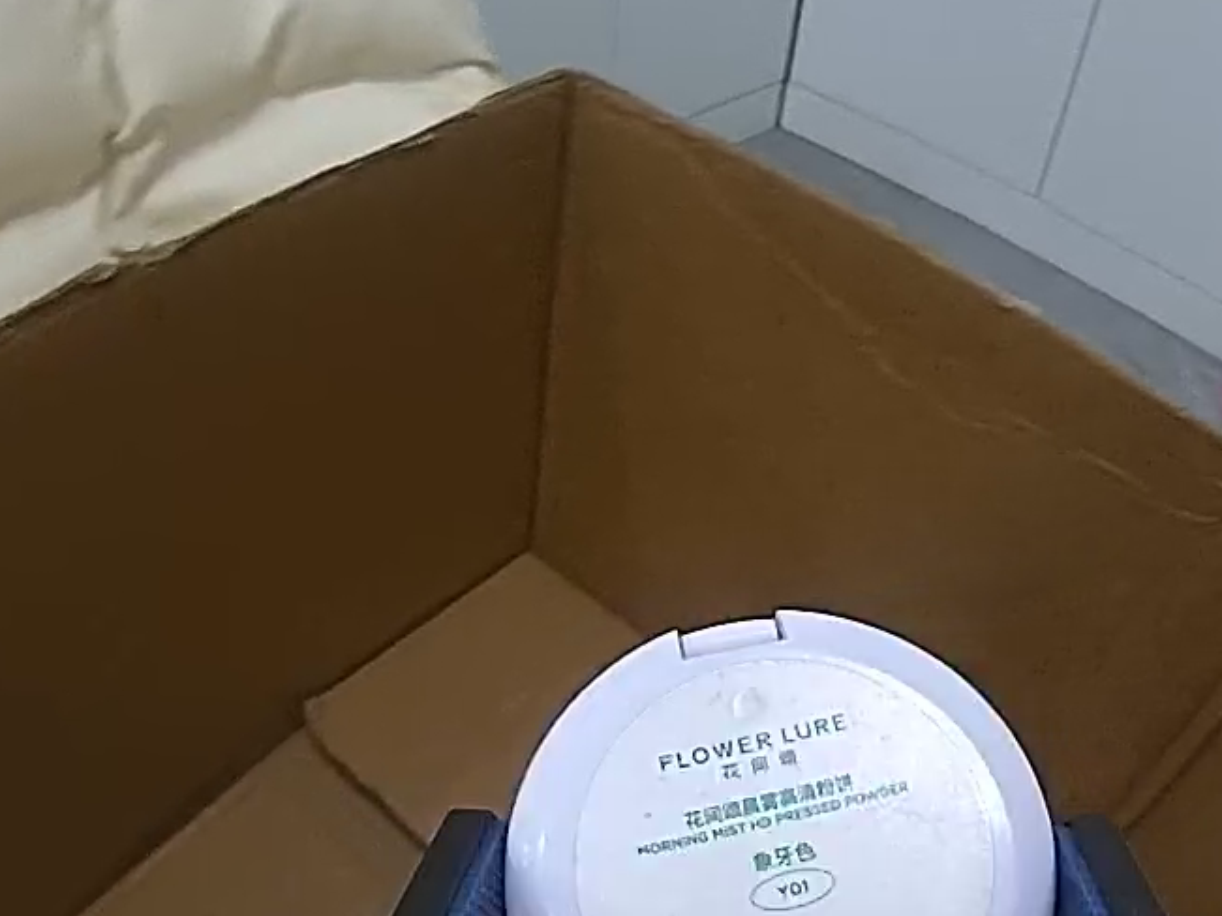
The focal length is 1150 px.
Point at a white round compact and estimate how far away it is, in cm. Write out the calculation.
Location: (774, 841)
Edges: (507, 879), (1053, 879)
Apparent size = 1053 - 507 = 546 px
Actual size: about 5.4 cm
Depth = focal length * actual size / apparent size = 1150 * 5.4 / 546 = 11.4 cm
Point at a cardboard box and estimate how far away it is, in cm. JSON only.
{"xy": [96, 689], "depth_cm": 29.2}
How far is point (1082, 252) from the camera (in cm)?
146.8
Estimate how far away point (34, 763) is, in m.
0.281
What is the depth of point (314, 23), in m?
0.430
